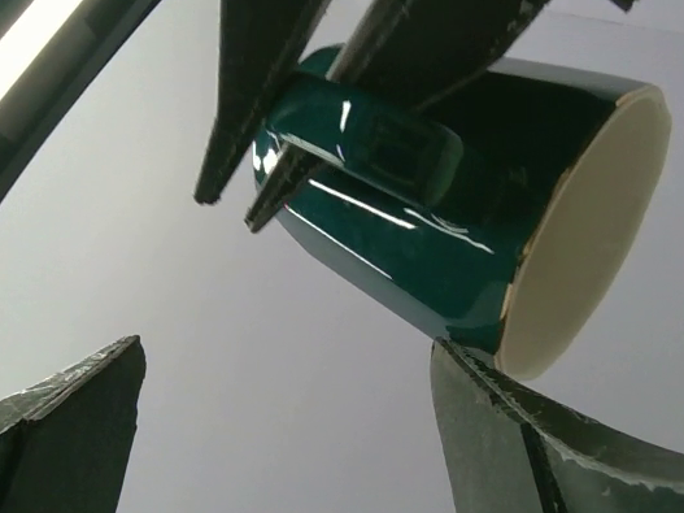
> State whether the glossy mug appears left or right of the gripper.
right
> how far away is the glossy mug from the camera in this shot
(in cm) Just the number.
11.5
